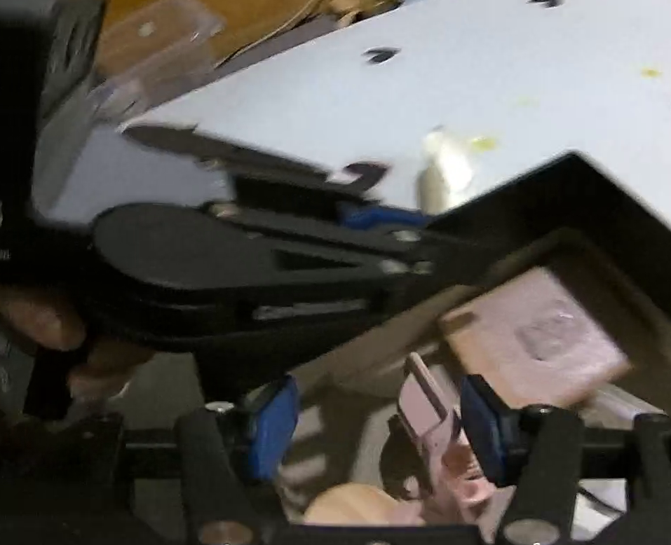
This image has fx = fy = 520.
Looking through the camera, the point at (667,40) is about 14 inches away.
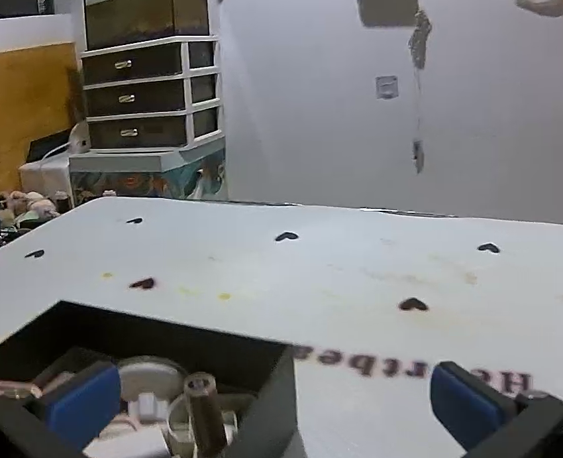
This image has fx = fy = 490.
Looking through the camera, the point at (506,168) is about 45 inches away.
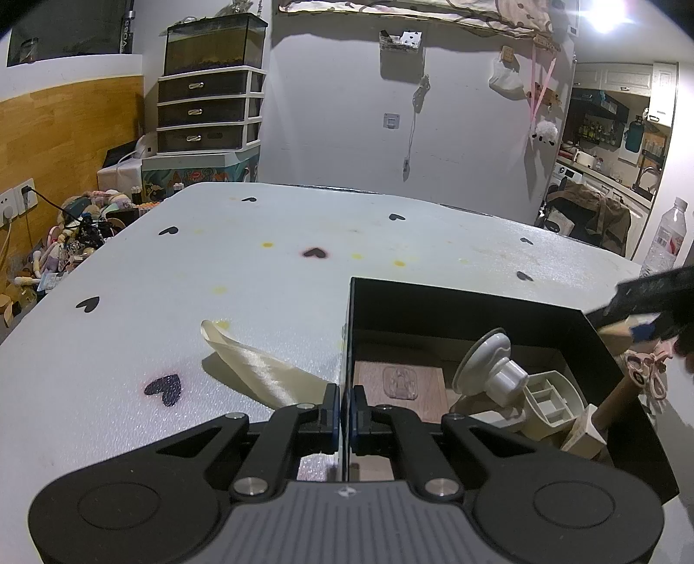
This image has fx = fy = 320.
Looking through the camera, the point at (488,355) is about 8 inches away.
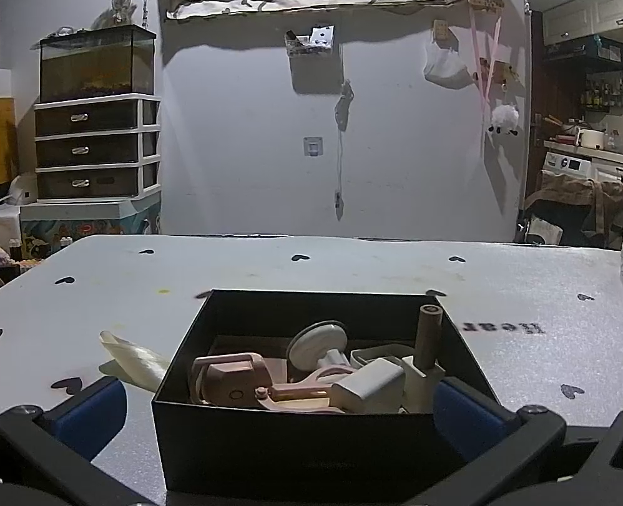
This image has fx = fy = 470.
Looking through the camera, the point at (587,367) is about 16 inches away.
